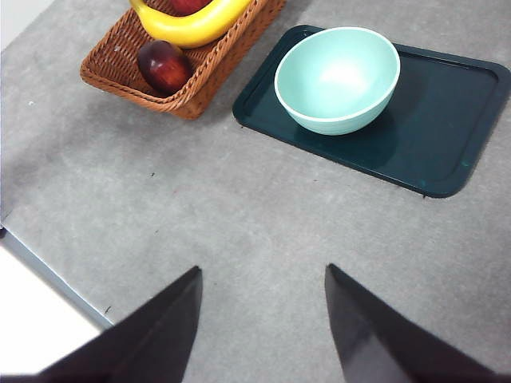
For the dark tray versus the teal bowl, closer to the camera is the dark tray.
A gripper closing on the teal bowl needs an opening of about 12 cm.
